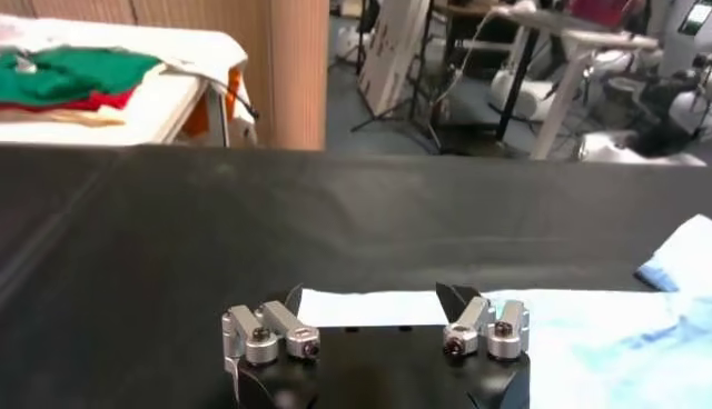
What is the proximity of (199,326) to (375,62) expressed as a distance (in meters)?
2.723

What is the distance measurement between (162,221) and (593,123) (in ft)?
10.943

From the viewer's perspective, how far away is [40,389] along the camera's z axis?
0.683 ft

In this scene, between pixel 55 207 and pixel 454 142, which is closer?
pixel 55 207

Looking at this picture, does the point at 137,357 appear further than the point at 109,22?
No

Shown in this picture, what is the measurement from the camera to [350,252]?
319mm

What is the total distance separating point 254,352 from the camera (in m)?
0.150

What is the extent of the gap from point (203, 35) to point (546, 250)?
2.937 feet

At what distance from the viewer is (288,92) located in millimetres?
1593

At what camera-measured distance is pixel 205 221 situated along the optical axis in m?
0.333

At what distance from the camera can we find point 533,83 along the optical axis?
8.637ft

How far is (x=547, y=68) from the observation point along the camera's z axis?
281.4 cm

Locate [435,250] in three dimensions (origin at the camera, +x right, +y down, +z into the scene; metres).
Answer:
(0.071, 0.040, 0.331)

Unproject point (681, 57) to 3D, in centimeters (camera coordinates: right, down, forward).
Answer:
(136.1, -62.5, 152.1)

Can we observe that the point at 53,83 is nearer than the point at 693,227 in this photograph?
No

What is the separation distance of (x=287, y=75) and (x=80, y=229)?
4.509ft

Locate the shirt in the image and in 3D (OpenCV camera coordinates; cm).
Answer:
(601, 332), at (18.3, 9.5, 27.1)

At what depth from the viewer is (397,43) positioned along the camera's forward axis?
7.472 feet
